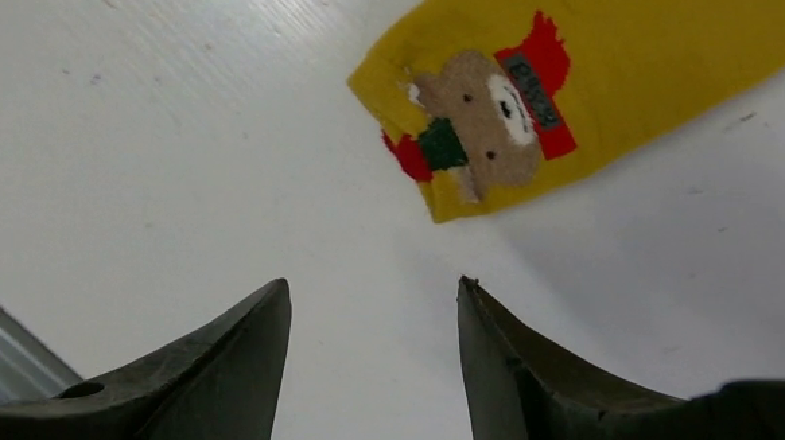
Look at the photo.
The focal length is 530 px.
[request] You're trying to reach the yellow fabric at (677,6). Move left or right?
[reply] To center on the yellow fabric at (677,6), the arm must translate right.
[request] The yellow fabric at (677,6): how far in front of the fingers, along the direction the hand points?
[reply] The along-axis distance from the fingertips to the yellow fabric at (677,6) works out to 0.079 m.
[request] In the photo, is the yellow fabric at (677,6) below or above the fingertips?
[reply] The yellow fabric at (677,6) appears above the fingertips in the photo.
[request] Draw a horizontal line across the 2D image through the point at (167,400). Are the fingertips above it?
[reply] Yes.
